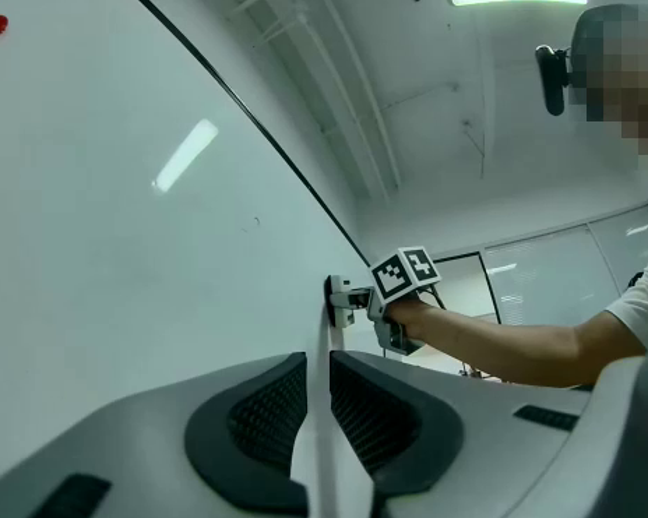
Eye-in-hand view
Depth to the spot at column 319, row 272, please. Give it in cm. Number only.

40.1

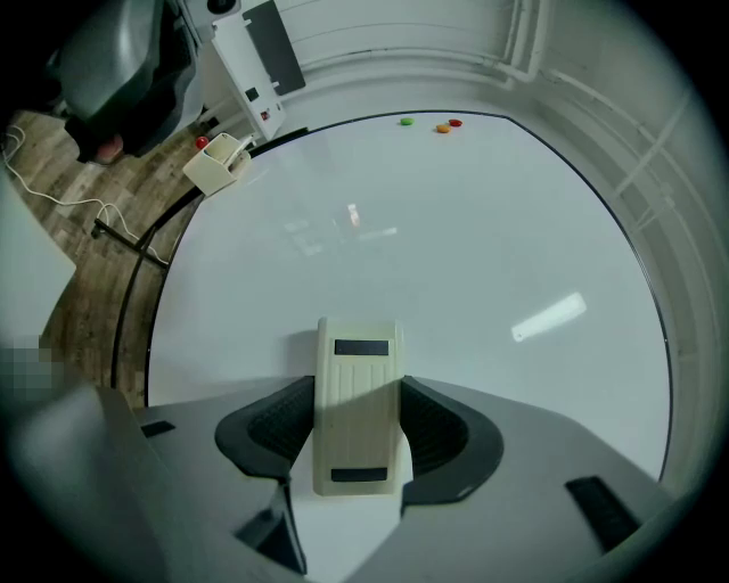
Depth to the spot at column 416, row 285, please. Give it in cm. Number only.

12.5

